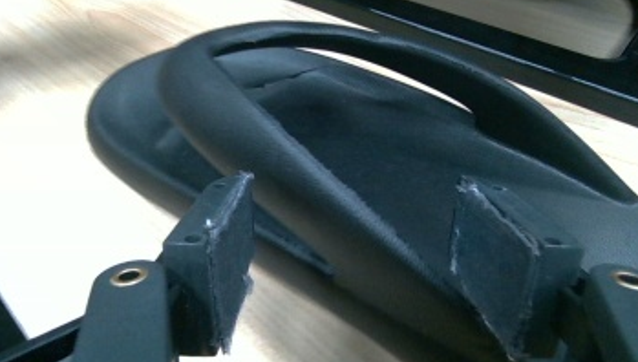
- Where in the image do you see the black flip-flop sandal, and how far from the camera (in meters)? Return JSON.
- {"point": [373, 154], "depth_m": 0.16}
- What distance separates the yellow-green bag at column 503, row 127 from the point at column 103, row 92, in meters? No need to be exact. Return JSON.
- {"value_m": null}
